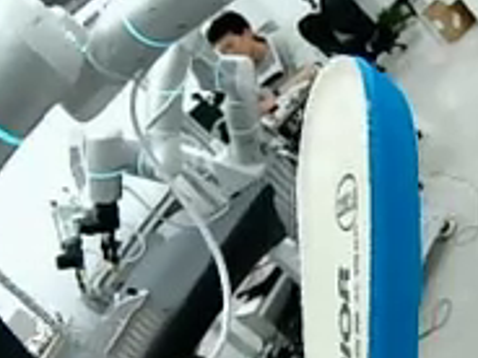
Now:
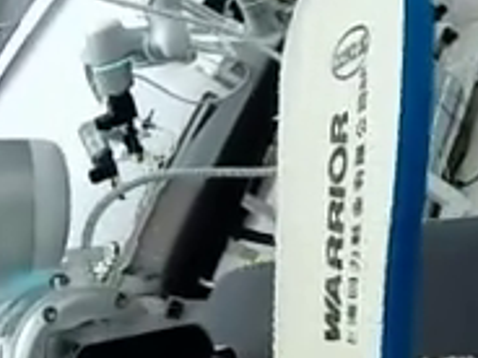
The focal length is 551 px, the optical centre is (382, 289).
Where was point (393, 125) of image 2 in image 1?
moved
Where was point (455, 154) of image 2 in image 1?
hidden
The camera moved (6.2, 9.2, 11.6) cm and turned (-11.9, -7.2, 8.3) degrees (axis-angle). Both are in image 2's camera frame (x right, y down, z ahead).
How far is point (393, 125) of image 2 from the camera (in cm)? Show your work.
Match in image 1: it moved, so can't triangulate
Depth ≈ 10.1 cm
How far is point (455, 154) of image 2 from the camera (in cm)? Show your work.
Match in image 1: hidden, so can't triangulate
Depth ≈ 182.7 cm
